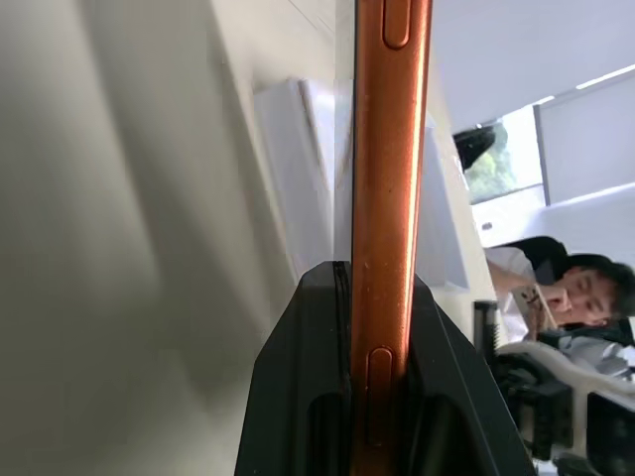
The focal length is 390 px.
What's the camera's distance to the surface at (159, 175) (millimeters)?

111

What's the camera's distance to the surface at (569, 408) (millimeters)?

208

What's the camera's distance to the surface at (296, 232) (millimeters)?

167

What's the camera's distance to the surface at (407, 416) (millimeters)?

61

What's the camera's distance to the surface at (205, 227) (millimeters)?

122

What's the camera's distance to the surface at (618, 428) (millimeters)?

191

